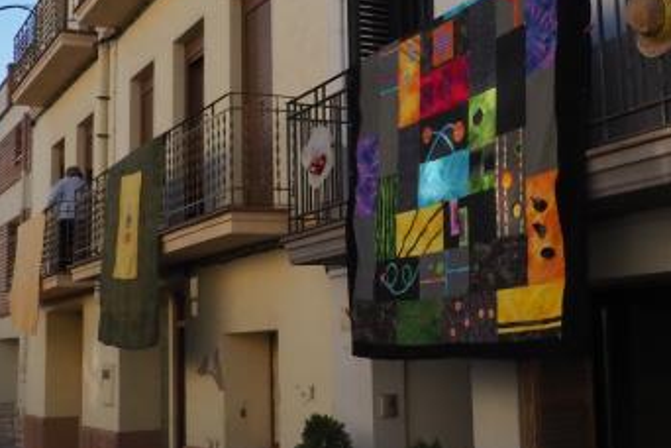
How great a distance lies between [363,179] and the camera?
23.4 ft

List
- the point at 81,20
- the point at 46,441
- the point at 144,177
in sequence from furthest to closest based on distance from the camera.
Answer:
1. the point at 46,441
2. the point at 81,20
3. the point at 144,177

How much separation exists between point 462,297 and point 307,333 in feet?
10.4

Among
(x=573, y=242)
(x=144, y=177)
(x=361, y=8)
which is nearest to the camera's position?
(x=573, y=242)

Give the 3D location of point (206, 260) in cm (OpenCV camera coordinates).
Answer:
(-134, 38, 1146)

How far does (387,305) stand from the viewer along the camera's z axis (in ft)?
22.1

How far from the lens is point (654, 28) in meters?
4.64

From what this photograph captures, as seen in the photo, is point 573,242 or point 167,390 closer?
point 573,242

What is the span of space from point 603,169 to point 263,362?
635 centimetres

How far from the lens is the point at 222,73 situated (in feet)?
35.9

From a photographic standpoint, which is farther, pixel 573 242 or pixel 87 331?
pixel 87 331

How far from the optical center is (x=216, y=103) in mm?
9962

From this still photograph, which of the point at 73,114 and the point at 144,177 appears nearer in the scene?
the point at 144,177

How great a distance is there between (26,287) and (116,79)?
408 cm

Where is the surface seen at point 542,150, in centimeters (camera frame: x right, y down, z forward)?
(105, -37, 537)

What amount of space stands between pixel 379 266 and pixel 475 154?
3.97ft

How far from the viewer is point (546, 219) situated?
5.32 metres

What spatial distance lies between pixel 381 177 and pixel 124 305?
566cm

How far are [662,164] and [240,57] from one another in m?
6.76

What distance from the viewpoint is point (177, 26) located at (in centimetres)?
1237

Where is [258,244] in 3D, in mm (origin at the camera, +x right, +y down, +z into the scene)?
(-707, 188, 10025)

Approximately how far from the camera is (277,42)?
9768mm

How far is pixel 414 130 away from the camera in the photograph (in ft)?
21.7
